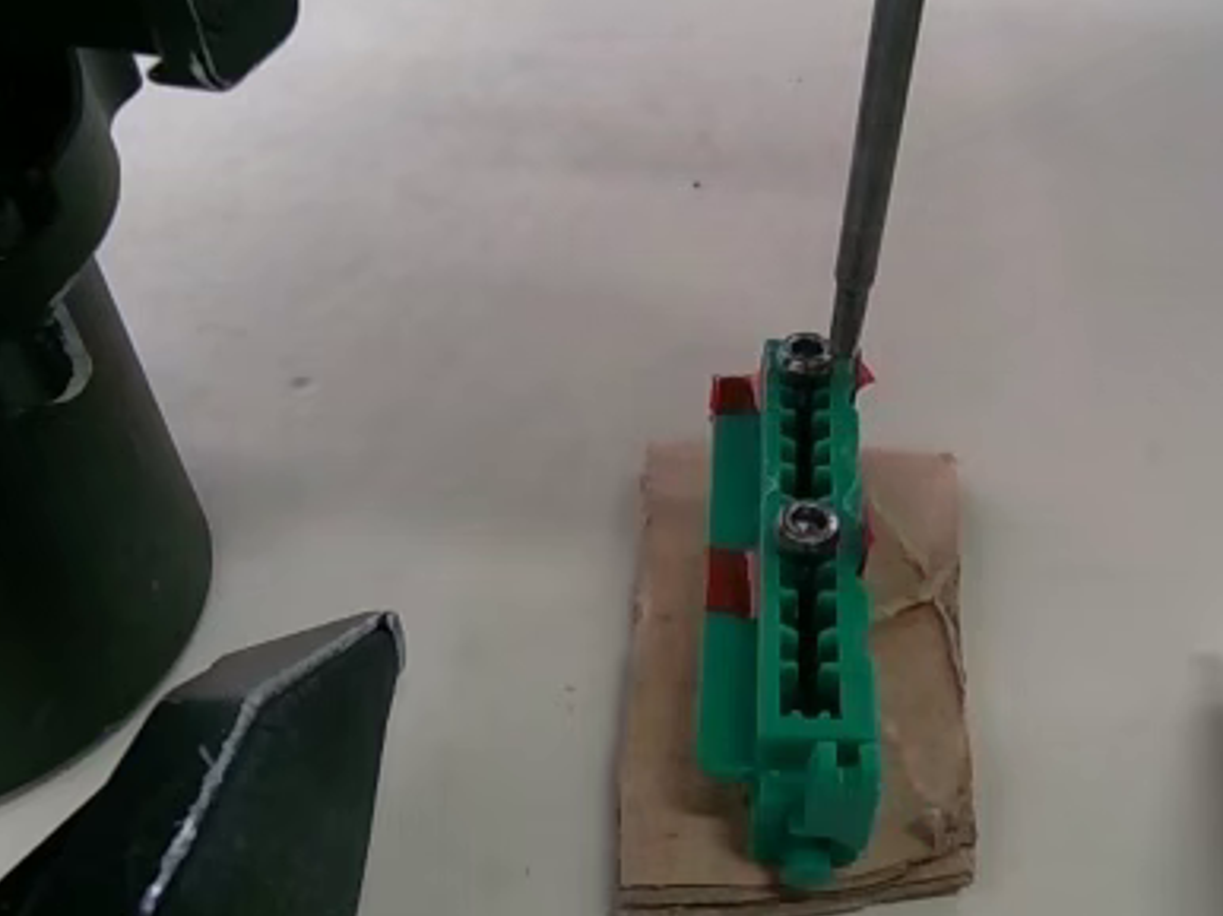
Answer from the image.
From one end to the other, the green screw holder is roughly 1.8 inches.
